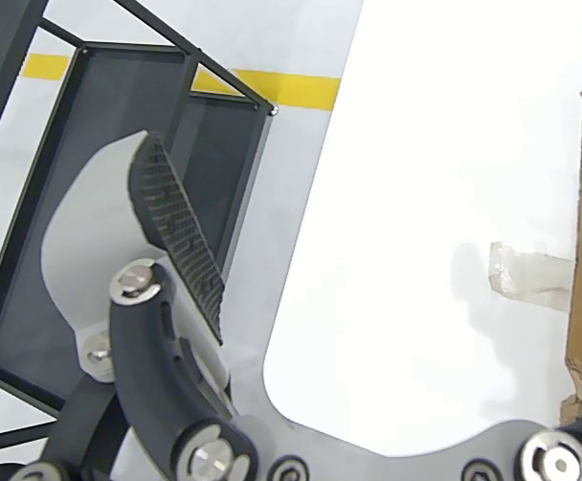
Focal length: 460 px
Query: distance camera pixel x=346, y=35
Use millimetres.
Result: Roughly 1198 mm from the viewpoint.
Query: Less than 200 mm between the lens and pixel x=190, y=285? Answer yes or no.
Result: Yes
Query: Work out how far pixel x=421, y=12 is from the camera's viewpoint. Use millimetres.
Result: Looks like 485 mm.
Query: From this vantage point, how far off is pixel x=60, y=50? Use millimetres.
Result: I'd say 1705 mm.
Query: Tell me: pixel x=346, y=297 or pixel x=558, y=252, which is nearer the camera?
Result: Pixel x=558, y=252 is closer.
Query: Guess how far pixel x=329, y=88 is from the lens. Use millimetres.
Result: I'd say 1209 mm.
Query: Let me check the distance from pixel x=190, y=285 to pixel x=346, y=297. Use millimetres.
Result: Roughly 387 mm in a straight line.
